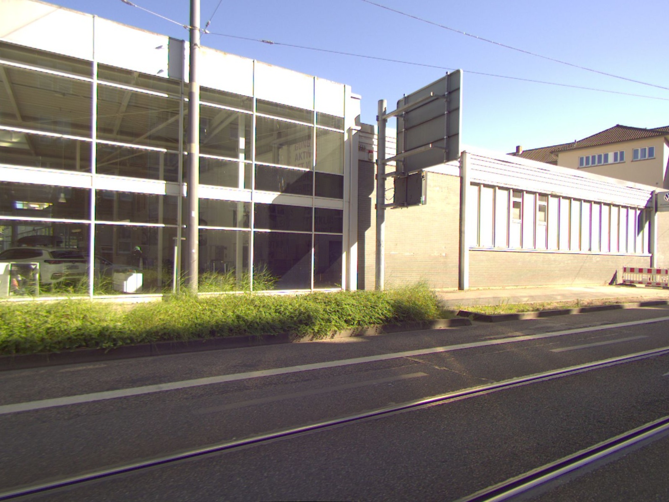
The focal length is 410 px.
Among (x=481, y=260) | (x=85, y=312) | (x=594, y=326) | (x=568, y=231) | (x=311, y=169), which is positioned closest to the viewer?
(x=85, y=312)

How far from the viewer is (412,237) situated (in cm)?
1628

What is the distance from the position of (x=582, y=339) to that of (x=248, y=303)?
6.19 m

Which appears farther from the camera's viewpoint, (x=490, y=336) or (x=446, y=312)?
(x=446, y=312)

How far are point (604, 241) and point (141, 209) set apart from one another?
29.8m

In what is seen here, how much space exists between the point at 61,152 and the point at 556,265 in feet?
88.6

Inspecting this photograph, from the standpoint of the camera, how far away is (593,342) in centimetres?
744

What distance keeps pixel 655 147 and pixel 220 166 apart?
46288mm

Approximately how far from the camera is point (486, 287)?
17.4m

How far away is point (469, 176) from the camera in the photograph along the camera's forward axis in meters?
18.1

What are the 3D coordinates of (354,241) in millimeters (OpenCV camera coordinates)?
(695, -324, 14713)

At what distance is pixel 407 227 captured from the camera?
53.1 ft

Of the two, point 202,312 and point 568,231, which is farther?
point 568,231

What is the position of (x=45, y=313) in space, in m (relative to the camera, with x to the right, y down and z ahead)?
(-4.18, 0.87, 5.72)

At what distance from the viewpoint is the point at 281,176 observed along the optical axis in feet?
55.8

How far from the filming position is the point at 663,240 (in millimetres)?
28958

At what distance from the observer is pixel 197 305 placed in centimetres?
710

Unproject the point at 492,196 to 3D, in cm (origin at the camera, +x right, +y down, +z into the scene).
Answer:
(713, -236, 1912)

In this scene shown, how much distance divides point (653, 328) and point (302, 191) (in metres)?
9.62

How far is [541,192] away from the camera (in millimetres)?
21285

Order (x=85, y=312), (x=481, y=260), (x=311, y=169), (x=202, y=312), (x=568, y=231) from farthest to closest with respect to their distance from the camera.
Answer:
(x=568, y=231) > (x=481, y=260) > (x=311, y=169) > (x=202, y=312) > (x=85, y=312)

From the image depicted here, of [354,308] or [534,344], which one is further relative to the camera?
[354,308]

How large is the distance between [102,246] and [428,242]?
2873 centimetres
